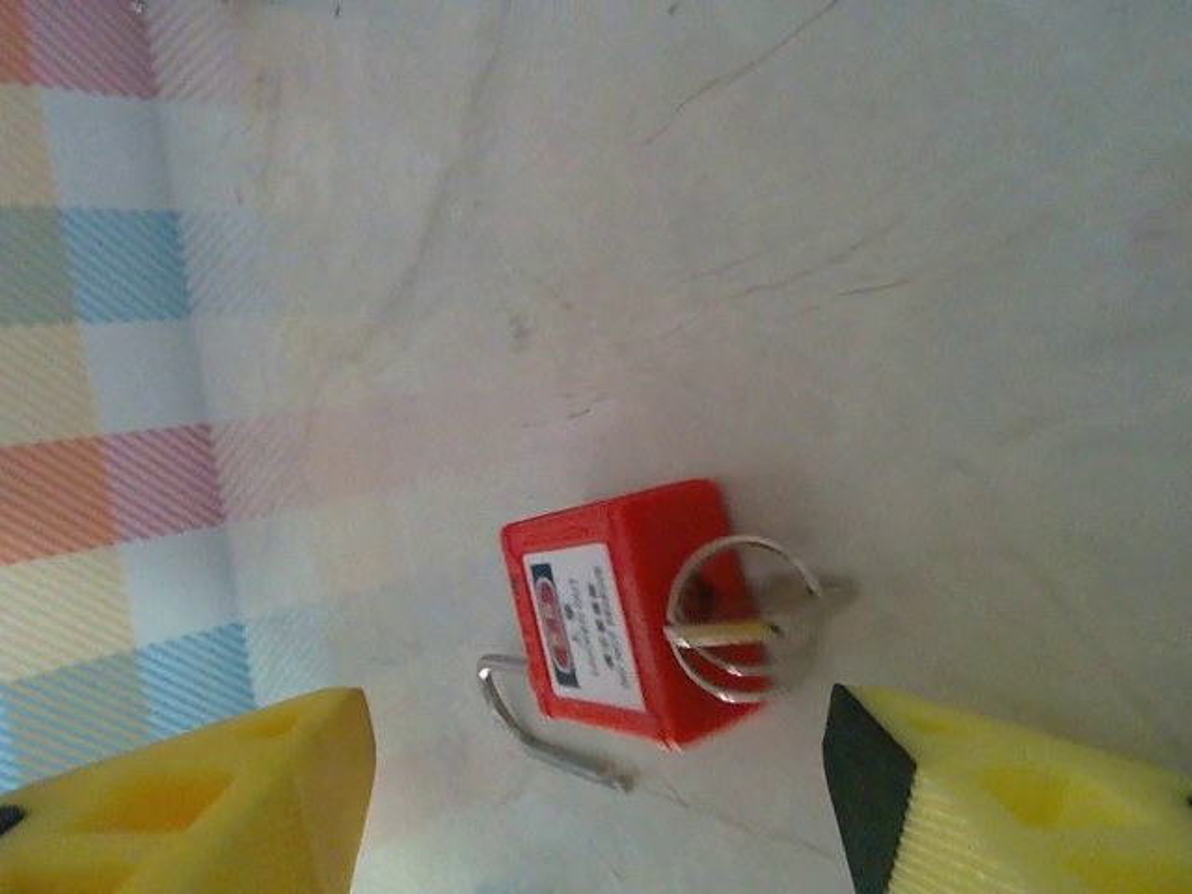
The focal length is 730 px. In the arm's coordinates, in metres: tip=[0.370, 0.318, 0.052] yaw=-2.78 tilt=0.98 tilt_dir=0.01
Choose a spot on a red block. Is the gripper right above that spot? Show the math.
Red block: pixel (593, 568)
Spot straight below the gripper: (752, 664)
Gap right in the picture ≈ -0.025 m
Gap up in the picture ≈ 0.010 m
Picture right, in the arm's axes = (cos(yaw), sin(yaw)) = (cos(-2.78), sin(-2.78)) = (-0.935, -0.354)
Picture up, in the arm's axes = (-sin(yaw), cos(yaw)) = (0.354, -0.935)
Move = gap right * picture right + gap up * picture up = -0.025 * (-0.935, -0.354) + 0.010 * (0.354, -0.935) = (0.027, -0.001) m
New position = tip + move = (0.370, 0.318) + (0.027, -0.001) = (0.397, 0.317) m
Length of the move = sqrt(0.027^2 + (-0.001)^2) = 0.027 m
Lined up (within 0.02 m)? 0.027 >= 0.02, so no
